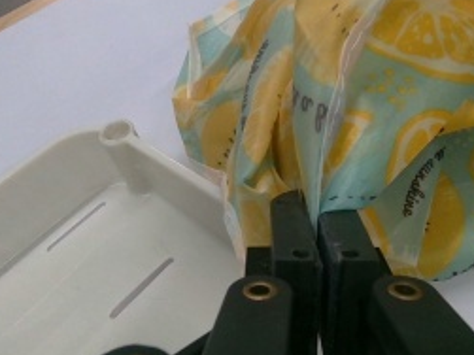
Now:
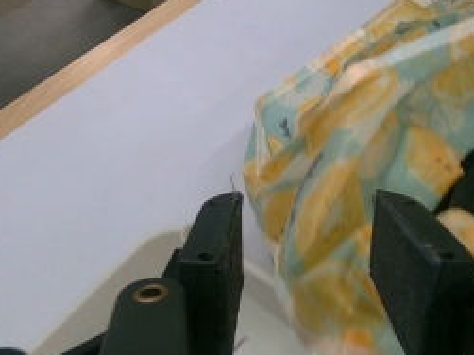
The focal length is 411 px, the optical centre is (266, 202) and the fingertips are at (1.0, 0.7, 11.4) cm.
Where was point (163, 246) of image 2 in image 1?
[81, 145]
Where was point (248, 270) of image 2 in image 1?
[159, 162]
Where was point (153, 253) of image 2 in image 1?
[73, 153]
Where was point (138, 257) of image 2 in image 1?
[54, 153]
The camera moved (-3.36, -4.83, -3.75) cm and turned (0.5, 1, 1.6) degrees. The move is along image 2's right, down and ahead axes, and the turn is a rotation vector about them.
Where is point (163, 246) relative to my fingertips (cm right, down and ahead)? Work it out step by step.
Same point in image 1: (81, 145)
Lens distortion: small
Without the rotation = (81, 145) rotated by (-0.5, -1, -1.6) degrees = (71, 154)
Parallax in x = 71 - 163 = -92 px
Pixels from centre = 71 - 266 = -195 px
Depth = (focal length * move right - pixels from centre * move ahead) / parallax = (411 * (-3.36) - (-195) * (-3.75)) / (-92) = (-1380.96 - 731.25) / (-92) = -2112.21 / (-92) = 23.0 cm
Right of the camera = (x - centre x) * depth / focal length = (163 - 266) * 23.0 / 411 = -5.8 cm
Down from the camera = (y - centre y) * depth / focal length = (246 - 202) * 23.0 / 411 = 2.5 cm
Offset = (right, down, depth) - fingertips = (-5.8, 2.5, 23.0) - (1.0, 0.7, 11.4) = (-6.8, 1.8, 11.6) cm
Would closing now pinch that exact spot? no
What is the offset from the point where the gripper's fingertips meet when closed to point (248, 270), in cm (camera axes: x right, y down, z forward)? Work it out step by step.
Same point in image 1: (159, 162)
Lens distortion: small
Without the rotation = (159, 162) rotated by (-0.5, -1, -1.6) degrees = (150, 169)
Parallax in y = 169 - 270 = -101 px
Pixels from centre = 169 - 202 = -33 px
Depth = (focal length * move down - pixels from centre * move ahead) / parallax = (411 * (-4.83) - (-33) * (-3.75)) / (-101) = (-1985.13 - 123.75) / (-101) = -2108.88 / (-101) = 20.9 cm
Right of the camera = (x - centre x) * depth / focal length = (248 - 266) * 20.9 / 411 = -0.9 cm
Down from the camera = (y - centre y) * depth / focal length = (270 - 202) * 20.9 / 411 = 3.5 cm
Offset = (right, down, depth) - fingertips = (-0.9, 3.5, 20.9) - (1.0, 0.7, 11.4) = (-1.9, 2.8, 9.5) cm
Would closing now pinch that exact spot? no
